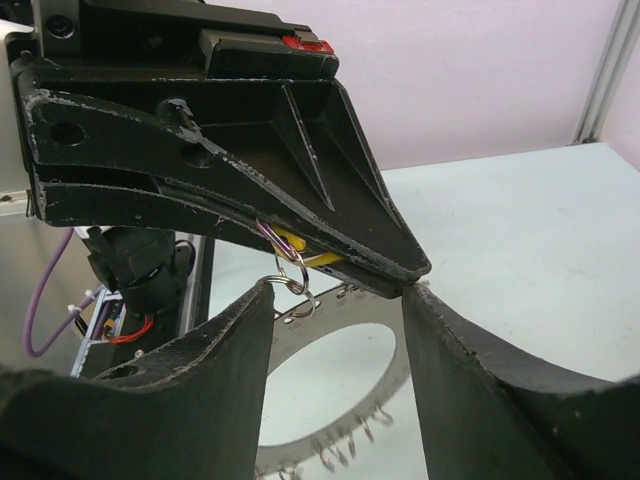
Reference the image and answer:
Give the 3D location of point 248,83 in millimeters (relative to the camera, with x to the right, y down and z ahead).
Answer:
(-23, -51, 140)

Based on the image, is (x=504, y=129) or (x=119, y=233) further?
(x=504, y=129)

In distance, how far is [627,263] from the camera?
548mm

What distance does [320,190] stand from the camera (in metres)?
0.142

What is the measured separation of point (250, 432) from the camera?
10.8 cm

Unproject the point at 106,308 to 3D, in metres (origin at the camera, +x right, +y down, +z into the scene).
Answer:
(-0.282, 0.090, 0.580)

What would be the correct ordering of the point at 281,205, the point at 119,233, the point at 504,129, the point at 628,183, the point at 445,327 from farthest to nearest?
the point at 504,129 → the point at 628,183 → the point at 119,233 → the point at 281,205 → the point at 445,327

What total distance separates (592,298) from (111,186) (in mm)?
559

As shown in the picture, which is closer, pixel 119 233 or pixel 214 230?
pixel 214 230

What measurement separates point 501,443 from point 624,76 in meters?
0.869

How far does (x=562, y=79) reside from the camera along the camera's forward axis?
0.744 m

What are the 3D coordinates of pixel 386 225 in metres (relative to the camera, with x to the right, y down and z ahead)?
(0.023, -0.005, 0.146)

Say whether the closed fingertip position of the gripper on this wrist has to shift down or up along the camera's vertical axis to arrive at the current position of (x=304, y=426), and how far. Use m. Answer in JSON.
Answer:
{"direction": "down", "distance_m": 0.172}

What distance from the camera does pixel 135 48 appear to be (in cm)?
13.1

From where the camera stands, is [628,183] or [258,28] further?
[628,183]

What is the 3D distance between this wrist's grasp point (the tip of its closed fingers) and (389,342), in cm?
37.0

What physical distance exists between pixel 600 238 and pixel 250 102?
2.002 feet

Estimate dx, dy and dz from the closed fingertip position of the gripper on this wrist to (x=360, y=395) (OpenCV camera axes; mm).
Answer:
(37, 147, 304)

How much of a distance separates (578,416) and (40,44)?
0.141 metres

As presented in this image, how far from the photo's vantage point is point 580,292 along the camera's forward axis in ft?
1.710

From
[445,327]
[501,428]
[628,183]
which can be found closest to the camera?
[501,428]

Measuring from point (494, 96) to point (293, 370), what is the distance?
0.597 m

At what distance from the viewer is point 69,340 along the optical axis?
0.546 metres

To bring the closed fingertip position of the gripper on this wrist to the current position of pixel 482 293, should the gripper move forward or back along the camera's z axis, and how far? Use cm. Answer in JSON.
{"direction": "forward", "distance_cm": 38.7}

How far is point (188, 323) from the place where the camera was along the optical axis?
543mm

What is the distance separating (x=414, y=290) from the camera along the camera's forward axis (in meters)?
0.131

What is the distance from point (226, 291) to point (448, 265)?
0.301 m
